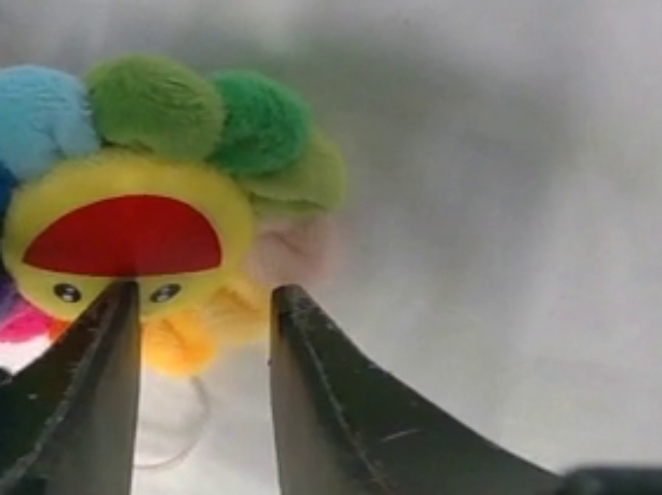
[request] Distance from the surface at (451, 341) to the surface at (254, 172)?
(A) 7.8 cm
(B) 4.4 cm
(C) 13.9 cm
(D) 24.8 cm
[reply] B
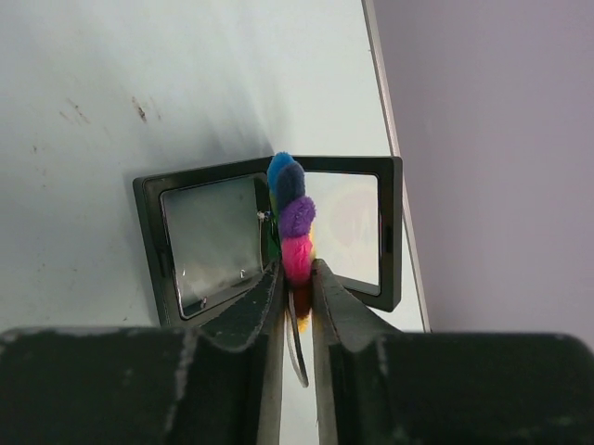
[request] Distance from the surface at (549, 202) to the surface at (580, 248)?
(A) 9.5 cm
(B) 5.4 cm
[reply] B
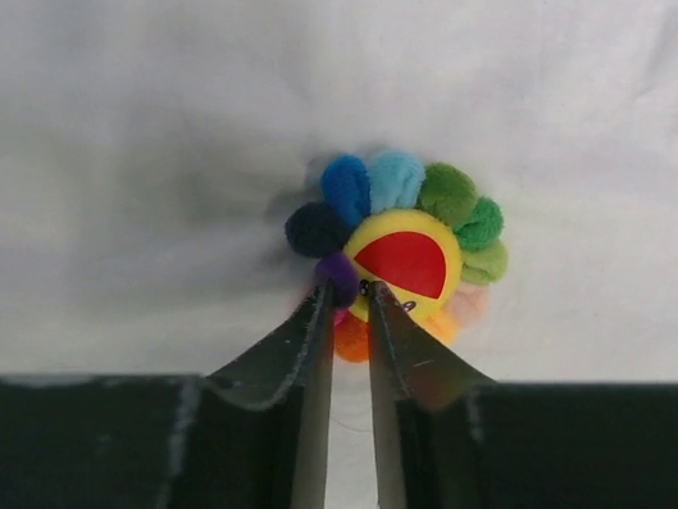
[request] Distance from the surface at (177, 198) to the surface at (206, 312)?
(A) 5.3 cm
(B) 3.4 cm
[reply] B
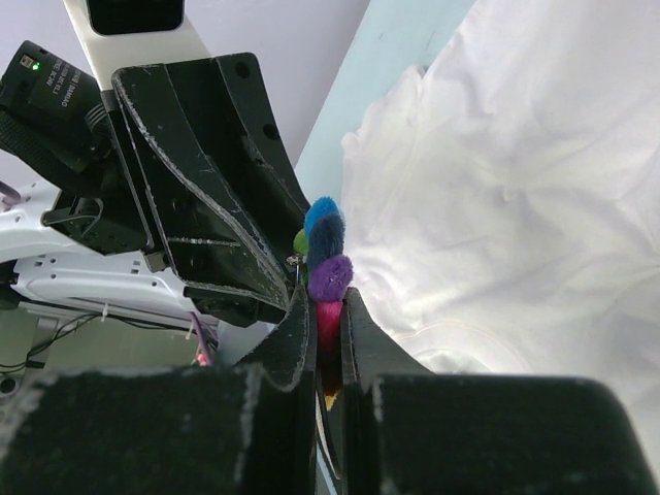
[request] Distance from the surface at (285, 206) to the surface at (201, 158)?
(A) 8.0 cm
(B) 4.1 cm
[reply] B
